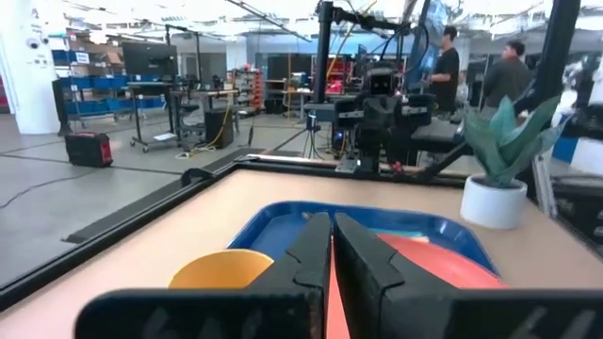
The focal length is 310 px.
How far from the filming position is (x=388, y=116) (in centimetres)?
59.2

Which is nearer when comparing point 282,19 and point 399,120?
point 399,120

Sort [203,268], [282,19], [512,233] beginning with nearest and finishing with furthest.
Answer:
[203,268] → [512,233] → [282,19]

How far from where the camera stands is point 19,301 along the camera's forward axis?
378mm

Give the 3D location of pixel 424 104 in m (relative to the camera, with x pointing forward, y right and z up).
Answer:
(0.607, 0.239, 0.134)

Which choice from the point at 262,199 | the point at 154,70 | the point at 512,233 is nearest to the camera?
the point at 512,233

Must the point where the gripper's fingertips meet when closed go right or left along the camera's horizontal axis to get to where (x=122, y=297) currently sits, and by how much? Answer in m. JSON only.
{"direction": "left", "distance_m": 0.031}

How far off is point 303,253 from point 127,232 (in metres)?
0.553

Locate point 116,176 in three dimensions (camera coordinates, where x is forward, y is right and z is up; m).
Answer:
(3.502, -2.172, -0.049)

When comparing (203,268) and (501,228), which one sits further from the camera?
(501,228)

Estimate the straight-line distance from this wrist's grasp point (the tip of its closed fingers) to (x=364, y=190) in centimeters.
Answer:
64.6

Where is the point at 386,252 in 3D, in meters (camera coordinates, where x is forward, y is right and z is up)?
(0.074, 0.020, -0.019)

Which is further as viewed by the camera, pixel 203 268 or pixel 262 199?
pixel 262 199

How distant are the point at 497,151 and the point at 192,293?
1.986ft

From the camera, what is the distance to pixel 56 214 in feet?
8.512

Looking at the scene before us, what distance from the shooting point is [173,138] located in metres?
4.778

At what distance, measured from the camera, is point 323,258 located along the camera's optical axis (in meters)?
0.070

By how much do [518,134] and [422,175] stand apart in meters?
0.289

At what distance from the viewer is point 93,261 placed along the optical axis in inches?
18.01

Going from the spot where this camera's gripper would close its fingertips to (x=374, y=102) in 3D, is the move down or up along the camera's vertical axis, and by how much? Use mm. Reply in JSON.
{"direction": "up", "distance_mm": 154}

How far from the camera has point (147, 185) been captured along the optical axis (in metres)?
3.230

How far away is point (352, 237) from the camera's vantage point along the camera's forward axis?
0.083m

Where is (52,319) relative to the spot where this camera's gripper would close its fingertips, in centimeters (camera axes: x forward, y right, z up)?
(24.7, -30.7, -15.5)

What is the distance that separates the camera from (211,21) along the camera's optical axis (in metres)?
5.545

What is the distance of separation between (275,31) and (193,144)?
2595 mm

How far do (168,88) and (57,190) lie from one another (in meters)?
1.966

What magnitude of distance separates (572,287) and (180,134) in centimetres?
485.1
